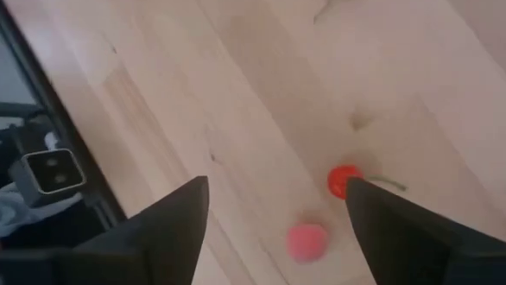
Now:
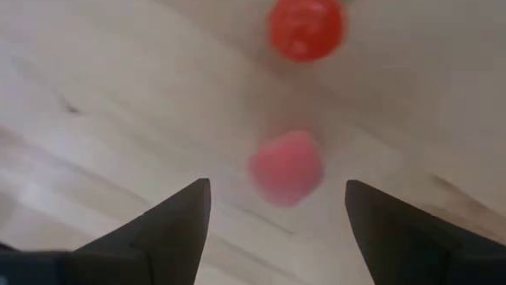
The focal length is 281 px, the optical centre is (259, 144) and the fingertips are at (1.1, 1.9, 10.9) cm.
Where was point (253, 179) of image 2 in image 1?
[287, 240]
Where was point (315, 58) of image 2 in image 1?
[343, 198]
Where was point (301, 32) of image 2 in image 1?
[342, 185]
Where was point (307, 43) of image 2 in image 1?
[342, 191]
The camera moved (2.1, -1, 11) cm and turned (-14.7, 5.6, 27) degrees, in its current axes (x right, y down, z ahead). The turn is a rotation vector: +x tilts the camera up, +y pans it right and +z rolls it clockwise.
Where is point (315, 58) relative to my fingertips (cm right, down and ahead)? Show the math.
In image 1: (343, 198)
Lens distortion: small
With the camera's turn undone = (343, 198) rotated by (14.7, -5.6, -27) degrees = (313, 91)
Disparity in y = 91 - 58 = 33 px
Pixels from centre = 91 - 144 = -53 px
Depth = (focal length × move down - pixels from centre × move ahead) / disparity = (281 × (-1) - (-53) × 11) / 33 = (-281 - (-583)) / 33 = 302 / 33 = 9.2 cm
Right of the camera = (x - centre x) × depth / focal length = (315 - 259) × 9.2 / 281 = 1.8 cm
Down from the camera = (y - centre y) × depth / focal length = (58 - 144) × 9.2 / 281 = -2.8 cm
From the fingertips = (right, down, depth) - fingertips = (1.8, -2.8, 9.2) - (1.1, 1.9, 10.9) = (0.7, -4.7, -1.7) cm
Would the fingertips close on that exact spot? no
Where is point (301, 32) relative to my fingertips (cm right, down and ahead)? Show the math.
In image 1: (342, 185)
Lens distortion: small
With the camera's turn undone = (342, 185) rotated by (14.7, -5.6, -27) degrees = (307, 80)
Disparity in y = 80 - 32 = 48 px
Pixels from centre = 80 - 144 = -64 px
Depth = (focal length × move down - pixels from centre × move ahead) / disparity = (281 × (-1) - (-64) × 11) / 48 = (-281 - (-704)) / 48 = 423 / 48 = 8.8 cm
Right of the camera = (x - centre x) × depth / focal length = (301 - 259) × 8.8 / 281 = 1.3 cm
Down from the camera = (y - centre y) × depth / focal length = (32 - 144) × 8.8 / 281 = -3.5 cm
From the fingertips = (right, down, depth) - fingertips = (1.3, -3.5, 8.8) - (1.1, 1.9, 10.9) = (0.2, -5.4, -2.1) cm
Would the fingertips close on that exact spot? no
